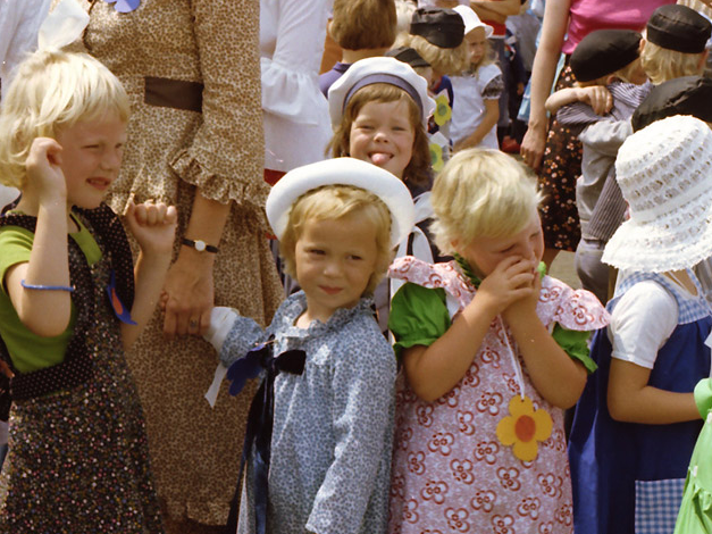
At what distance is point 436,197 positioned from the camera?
305 cm

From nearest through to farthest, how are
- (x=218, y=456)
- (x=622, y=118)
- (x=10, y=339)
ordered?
(x=10, y=339) < (x=218, y=456) < (x=622, y=118)

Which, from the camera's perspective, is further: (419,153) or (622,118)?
(622,118)

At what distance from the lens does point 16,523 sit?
2.86 metres

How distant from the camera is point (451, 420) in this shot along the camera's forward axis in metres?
2.95

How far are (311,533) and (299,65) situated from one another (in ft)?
5.17

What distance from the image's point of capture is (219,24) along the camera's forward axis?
10.6 ft

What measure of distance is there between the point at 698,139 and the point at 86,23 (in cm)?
154

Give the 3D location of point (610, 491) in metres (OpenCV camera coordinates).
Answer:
(0.62, 0.55, 3.21)

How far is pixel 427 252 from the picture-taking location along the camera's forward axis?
3.46 metres

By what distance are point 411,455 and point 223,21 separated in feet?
3.82

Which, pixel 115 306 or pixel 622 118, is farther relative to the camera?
pixel 622 118

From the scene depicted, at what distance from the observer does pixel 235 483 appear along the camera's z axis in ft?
11.2

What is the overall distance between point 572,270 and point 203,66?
207 inches

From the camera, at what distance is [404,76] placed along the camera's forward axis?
150 inches

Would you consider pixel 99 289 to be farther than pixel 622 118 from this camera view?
No

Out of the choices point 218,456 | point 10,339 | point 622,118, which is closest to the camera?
point 10,339

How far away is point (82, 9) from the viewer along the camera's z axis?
3205mm

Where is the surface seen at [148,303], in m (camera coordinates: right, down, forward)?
(-0.50, 0.09, 3.08)

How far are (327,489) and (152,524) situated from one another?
0.48 meters

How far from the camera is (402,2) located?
7831mm

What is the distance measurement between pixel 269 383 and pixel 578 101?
2703mm

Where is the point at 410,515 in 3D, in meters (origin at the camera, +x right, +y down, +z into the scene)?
(0.12, 0.56, 2.94)
